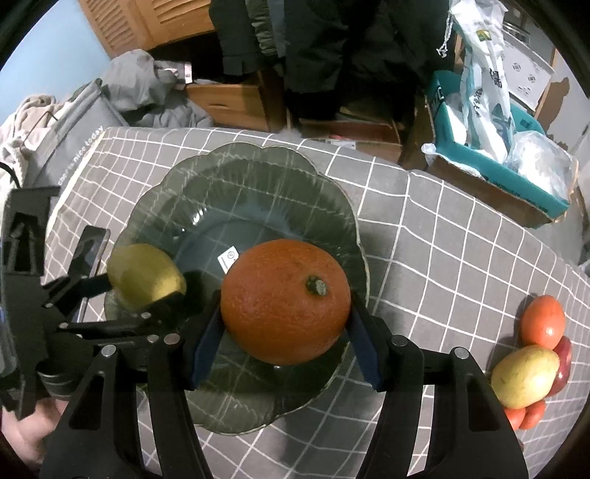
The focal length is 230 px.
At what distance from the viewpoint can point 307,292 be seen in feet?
0.291

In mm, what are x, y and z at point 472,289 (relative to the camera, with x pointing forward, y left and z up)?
(160, -181, -49)

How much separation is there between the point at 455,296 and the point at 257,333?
7.20 inches

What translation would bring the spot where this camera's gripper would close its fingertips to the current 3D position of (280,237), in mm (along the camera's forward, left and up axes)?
(82, 6, 37)

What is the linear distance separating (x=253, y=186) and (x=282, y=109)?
60.5 cm

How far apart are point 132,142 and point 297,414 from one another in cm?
43.7

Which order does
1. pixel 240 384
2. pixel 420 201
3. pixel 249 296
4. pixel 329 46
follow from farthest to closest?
pixel 329 46 → pixel 420 201 → pixel 240 384 → pixel 249 296

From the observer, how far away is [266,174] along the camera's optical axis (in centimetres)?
22.6

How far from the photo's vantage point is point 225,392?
0.164 metres

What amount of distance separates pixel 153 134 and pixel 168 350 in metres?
0.342

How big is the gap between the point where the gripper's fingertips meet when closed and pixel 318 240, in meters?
0.083

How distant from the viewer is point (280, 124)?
0.733m

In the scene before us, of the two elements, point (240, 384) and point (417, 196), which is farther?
point (417, 196)

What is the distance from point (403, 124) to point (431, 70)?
0.246 meters

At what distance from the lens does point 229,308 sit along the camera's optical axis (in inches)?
3.67

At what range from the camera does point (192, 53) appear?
1.997 ft

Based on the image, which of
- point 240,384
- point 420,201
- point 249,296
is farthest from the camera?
point 420,201

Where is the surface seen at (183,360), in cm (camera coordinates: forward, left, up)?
(6.5, 3.5, -4.2)

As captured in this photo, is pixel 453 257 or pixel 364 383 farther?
pixel 453 257

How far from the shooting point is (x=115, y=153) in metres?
0.310

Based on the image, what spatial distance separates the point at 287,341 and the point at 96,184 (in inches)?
16.86

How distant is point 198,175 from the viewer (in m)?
0.245

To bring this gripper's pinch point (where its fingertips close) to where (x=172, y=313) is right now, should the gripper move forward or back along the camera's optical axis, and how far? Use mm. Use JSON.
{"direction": "forward", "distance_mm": 20}

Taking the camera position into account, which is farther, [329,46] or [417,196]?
[329,46]

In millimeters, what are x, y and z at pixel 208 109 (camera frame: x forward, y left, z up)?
(715, 285, 480)

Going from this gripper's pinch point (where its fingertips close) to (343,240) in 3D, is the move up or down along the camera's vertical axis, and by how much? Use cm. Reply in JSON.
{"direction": "up", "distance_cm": 3.5}

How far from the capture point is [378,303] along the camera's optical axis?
159 mm
